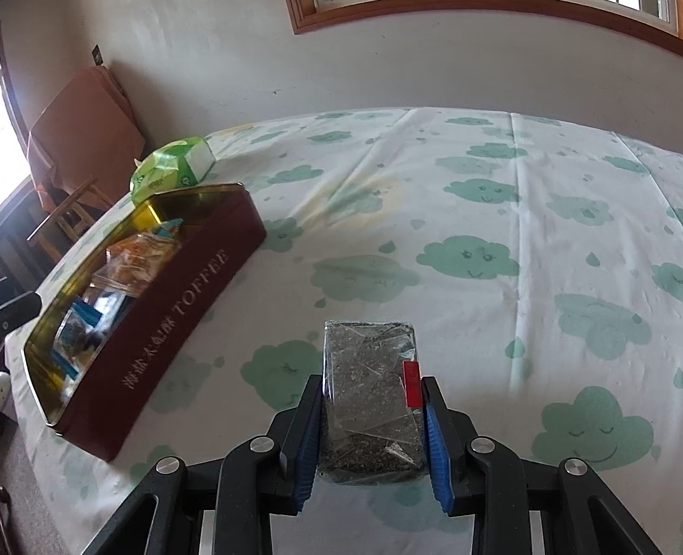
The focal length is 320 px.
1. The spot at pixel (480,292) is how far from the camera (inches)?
7.0
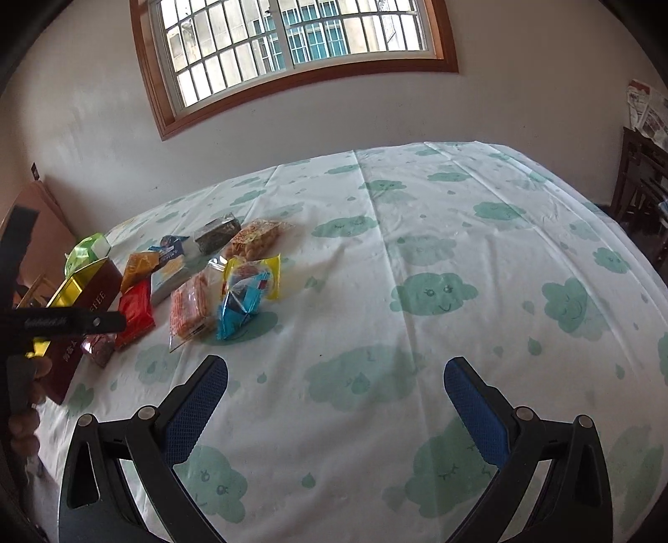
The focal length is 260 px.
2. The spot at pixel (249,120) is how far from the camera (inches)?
39.5
